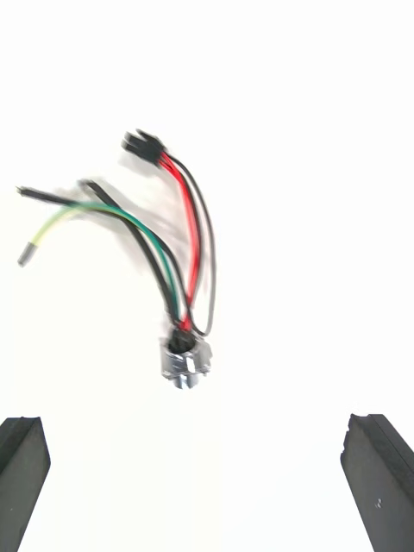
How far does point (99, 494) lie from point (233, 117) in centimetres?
28.6

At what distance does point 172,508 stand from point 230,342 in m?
0.136

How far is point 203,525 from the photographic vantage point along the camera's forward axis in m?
0.249

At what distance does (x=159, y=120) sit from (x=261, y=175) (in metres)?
0.075

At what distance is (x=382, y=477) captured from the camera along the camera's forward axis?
7.8cm

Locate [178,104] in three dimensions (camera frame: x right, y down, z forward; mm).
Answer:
(-16, -109, 215)

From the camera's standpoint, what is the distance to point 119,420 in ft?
0.800

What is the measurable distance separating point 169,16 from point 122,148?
0.086 meters

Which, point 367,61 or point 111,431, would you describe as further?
point 111,431

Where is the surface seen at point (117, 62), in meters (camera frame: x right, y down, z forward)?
(-0.055, -0.136, 0.215)

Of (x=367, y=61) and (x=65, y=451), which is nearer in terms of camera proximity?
(x=367, y=61)

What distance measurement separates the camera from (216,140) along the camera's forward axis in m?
0.216

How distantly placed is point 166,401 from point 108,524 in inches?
4.42

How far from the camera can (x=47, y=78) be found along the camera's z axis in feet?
0.718

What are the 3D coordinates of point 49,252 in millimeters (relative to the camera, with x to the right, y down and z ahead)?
(-107, -16, 233)

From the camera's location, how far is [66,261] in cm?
23.2

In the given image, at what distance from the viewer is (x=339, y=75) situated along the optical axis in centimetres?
20.6

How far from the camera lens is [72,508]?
256mm

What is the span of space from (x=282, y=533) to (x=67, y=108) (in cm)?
33.5

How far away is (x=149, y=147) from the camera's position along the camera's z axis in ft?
0.694
